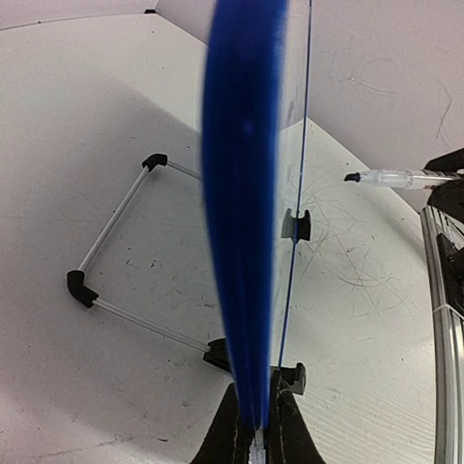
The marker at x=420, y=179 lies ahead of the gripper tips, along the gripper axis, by 7.5 centimeters.
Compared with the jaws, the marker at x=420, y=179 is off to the right.
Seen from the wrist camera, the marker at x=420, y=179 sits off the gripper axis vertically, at 4.6 centimeters up.
